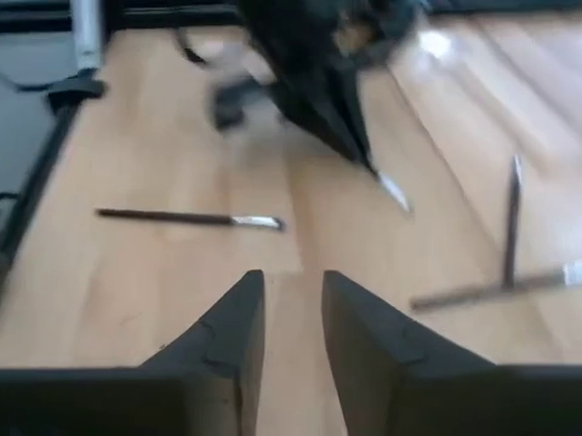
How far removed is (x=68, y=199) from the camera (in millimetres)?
294

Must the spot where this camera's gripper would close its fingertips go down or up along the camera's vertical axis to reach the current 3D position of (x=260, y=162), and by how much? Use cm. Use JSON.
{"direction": "up", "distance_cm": 6.6}

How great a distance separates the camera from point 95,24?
441 millimetres

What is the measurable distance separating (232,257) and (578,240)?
245 millimetres

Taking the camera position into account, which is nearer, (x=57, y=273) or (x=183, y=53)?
(x=57, y=273)

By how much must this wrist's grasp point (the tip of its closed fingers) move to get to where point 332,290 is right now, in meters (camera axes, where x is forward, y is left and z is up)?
(-0.013, -0.008, 0.002)

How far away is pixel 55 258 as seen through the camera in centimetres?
25.6

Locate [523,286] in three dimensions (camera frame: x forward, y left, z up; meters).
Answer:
(0.264, -0.148, -0.044)

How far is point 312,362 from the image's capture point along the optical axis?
0.720 feet

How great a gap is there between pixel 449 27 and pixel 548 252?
0.383 metres

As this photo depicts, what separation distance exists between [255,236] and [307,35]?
0.152 m

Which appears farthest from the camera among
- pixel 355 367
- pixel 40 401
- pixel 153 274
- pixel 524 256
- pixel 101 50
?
pixel 101 50

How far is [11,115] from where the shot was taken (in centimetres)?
37.0

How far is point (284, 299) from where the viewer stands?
9.69 inches

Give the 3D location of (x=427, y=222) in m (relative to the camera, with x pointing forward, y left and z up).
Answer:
(0.298, -0.099, -0.003)

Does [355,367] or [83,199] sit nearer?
[355,367]

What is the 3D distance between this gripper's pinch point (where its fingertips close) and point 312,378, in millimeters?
124

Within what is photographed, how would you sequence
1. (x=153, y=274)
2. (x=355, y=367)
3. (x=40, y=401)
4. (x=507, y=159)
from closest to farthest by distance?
(x=40, y=401) < (x=355, y=367) < (x=153, y=274) < (x=507, y=159)

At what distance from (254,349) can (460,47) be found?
53.4cm

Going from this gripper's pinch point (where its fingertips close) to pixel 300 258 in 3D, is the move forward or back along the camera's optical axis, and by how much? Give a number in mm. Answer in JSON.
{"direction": "forward", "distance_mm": 159}

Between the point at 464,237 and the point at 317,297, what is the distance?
0.394 feet

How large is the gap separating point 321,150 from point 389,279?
138mm

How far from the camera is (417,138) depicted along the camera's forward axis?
14.54 inches

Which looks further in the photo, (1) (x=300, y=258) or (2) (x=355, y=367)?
(1) (x=300, y=258)

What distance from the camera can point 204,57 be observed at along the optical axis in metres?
0.463

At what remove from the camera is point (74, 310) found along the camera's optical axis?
0.231m

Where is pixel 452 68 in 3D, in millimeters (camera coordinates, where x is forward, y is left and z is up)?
(464, -183, 170)
